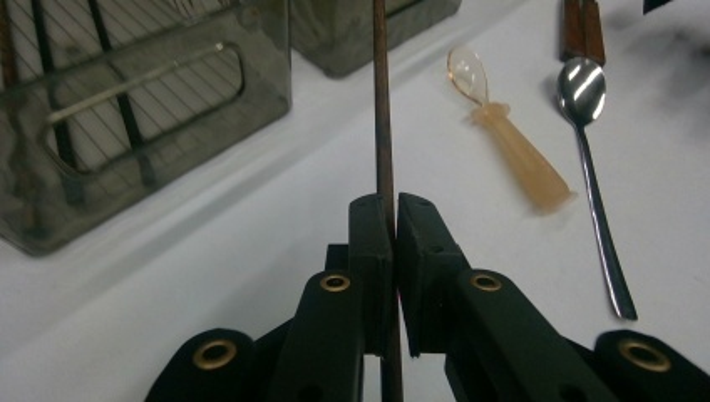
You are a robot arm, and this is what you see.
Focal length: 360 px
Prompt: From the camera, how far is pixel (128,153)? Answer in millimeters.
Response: Close to 156 millimeters.

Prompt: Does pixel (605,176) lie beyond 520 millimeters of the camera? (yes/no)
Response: no

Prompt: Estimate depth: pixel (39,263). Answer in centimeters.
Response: Roughly 16.0 centimeters.

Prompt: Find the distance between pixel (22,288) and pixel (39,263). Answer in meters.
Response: It's about 0.012 meters.

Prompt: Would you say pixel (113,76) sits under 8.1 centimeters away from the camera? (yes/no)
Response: no

